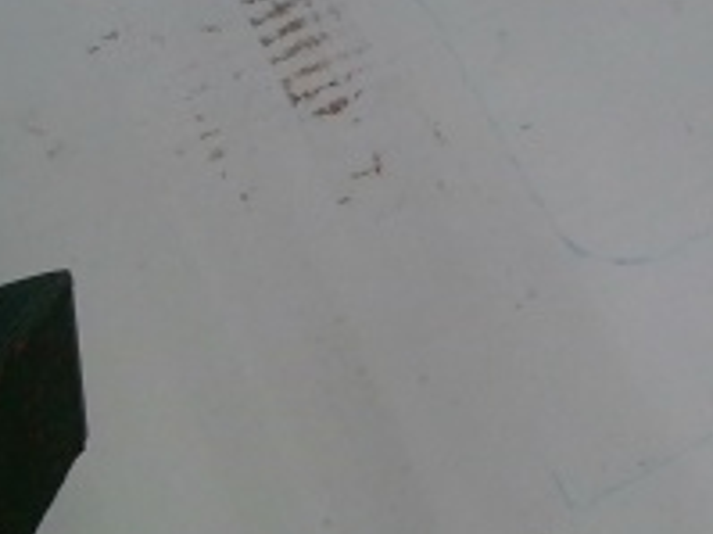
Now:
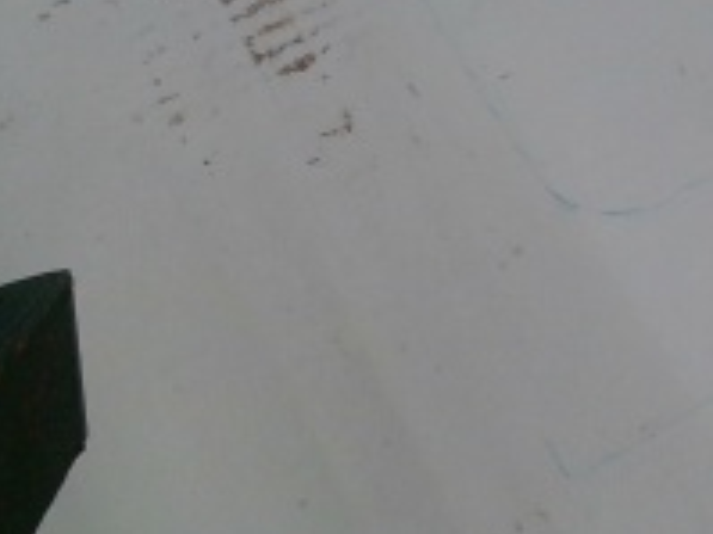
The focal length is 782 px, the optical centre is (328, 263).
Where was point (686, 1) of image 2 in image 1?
[695, 63]
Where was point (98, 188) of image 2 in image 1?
[141, 217]
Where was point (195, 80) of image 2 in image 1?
[235, 118]
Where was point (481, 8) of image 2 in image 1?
[505, 61]
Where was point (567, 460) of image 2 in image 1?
[571, 491]
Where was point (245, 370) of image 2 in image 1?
[275, 396]
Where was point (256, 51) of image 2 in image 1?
[293, 93]
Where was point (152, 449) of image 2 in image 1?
[187, 466]
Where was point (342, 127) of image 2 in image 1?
[371, 169]
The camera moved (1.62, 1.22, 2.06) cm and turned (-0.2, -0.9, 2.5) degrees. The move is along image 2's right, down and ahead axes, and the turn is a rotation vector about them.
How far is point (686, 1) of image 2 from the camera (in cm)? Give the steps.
Same point in image 1: (695, 63)
Lens distortion: small
Corrected for the turn = (695, 63) rotated by (0.2, 0.9, -2.5) degrees = (701, 42)
Shift in y = 42 − 1 = 41 px
Pixels from centre = 42 − 263 = -221 px
Depth = (focal length × move down − pixels from centre × move ahead) ÷ shift = (782 × 1.22 − (-221) × 2.06) ÷ 41 = (954.04 − (-455.26)) ÷ 41 = 1409.3 ÷ 41 = 34.4 cm
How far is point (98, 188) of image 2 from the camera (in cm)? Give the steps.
Same point in image 1: (141, 217)
Lens distortion: small
Corrected for the turn = (141, 217) rotated by (0.2, 0.9, -2.5) degrees = (152, 222)
Shift in x = 152 − 98 = 54 px
Pixels from centre = 152 − 328 = -176 px
Depth = (focal length × move right − pixels from centre × move ahead) ÷ shift = (782 × 1.62 − (-176) × 2.06) ÷ 54 = (1266.84 − (-362.56)) ÷ 54 = 1629.4 ÷ 54 = 30.2 cm
